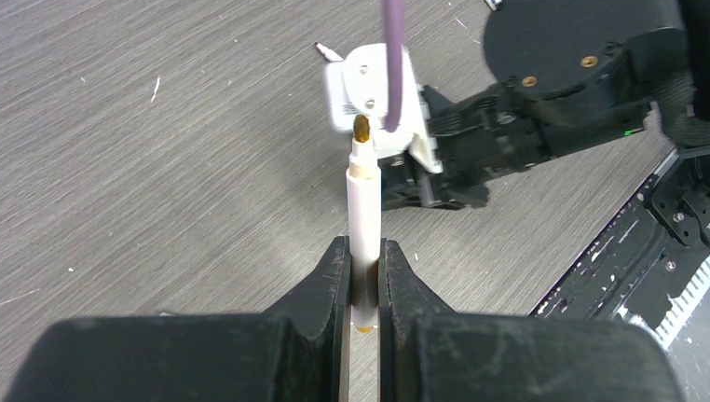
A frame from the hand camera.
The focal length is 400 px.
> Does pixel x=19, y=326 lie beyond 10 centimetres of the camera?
yes
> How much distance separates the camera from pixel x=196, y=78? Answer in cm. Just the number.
35.7
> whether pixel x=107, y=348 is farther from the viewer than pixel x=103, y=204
no
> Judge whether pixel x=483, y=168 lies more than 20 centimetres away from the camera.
yes
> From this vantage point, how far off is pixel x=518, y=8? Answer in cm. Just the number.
15.9
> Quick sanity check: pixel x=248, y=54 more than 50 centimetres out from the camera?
no
